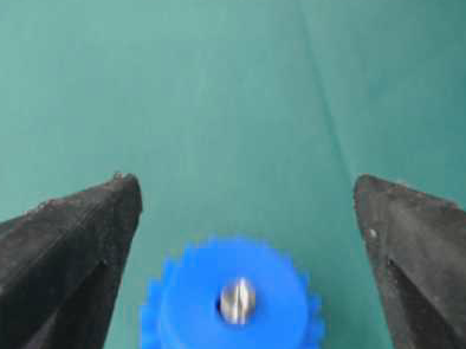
- From this photo, how wide is the shaft (cm)? Tell me briefly.
- About 1.2 cm, judging by the image.
- Estimate the camera's range to the shaft. (Unit: cm) Tell me briefly.
- 25.1 cm, roughly.
- From where this photo was taken, how far away is the small gear (cm)? Tell me briefly.
- The camera is 24.6 cm from the small gear.
